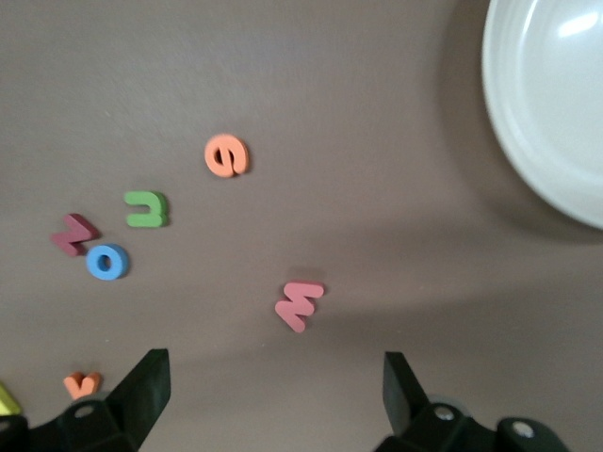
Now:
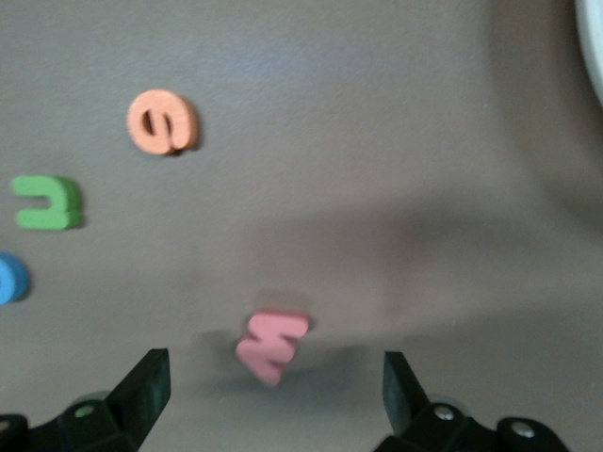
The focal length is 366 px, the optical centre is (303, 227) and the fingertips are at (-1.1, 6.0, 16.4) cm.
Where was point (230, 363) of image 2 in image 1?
[270, 317]
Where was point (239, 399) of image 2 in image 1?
[276, 343]
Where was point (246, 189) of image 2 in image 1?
[282, 200]
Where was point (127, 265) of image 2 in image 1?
[199, 251]
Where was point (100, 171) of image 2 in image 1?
[183, 188]
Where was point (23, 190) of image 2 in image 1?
[131, 201]
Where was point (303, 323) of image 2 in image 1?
[320, 289]
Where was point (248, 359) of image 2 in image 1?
[282, 314]
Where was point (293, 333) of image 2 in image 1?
[314, 295]
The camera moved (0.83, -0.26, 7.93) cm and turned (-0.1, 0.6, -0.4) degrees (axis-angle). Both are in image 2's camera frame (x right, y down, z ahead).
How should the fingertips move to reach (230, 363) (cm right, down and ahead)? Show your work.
Match in image 1: (270, 317)
Lens distortion: small
Without the rotation = (270, 317) rotated by (0.1, -0.6, 0.4) degrees = (266, 316)
Disparity in y = 316 - 363 = -47 px
Pixels from centre = 316 - 227 = 89 px
Depth = (focal length * move down - pixels from centre * move ahead) / disparity = (366 * (-0.26) - 89 * 7.93) / (-47) = (-95.16 - 705.77) / (-47) = -800.93 / (-47) = 17.0 cm
Right of the camera = (x - centre x) * depth / focal length = (230 - 303) * 17.0 / 366 = -3.4 cm
Down from the camera = (y - centre y) * depth / focal length = (363 - 227) * 17.0 / 366 = 6.3 cm
Offset = (right, down, depth) - fingertips = (-3.4, 6.3, 17.0) - (-1.1, 6.0, 16.4) = (-2.3, 0.3, 0.6) cm
Between the fingers? maybe
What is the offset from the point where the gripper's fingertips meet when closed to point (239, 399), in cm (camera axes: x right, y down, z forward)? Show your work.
Match in image 1: (276, 343)
Lens distortion: small
Without the rotation = (276, 343) rotated by (0.1, -0.6, 0.4) degrees = (271, 342)
Disparity in y = 342 - 399 = -57 px
Pixels from centre = 342 - 227 = 115 px
Depth = (focal length * move down - pixels from centre * move ahead) / disparity = (366 * (-0.26) - 115 * 7.93) / (-57) = (-95.16 - 911.95) / (-57) = -1007.11 / (-57) = 17.7 cm
Right of the camera = (x - centre x) * depth / focal length = (239 - 303) * 17.7 / 366 = -3.1 cm
Down from the camera = (y - centre y) * depth / focal length = (399 - 227) * 17.7 / 366 = 8.3 cm
Offset = (right, down, depth) - fingertips = (-3.1, 8.3, 17.7) - (-1.1, 6.0, 16.4) = (-2.0, 2.3, 1.3) cm
Between the fingers? no
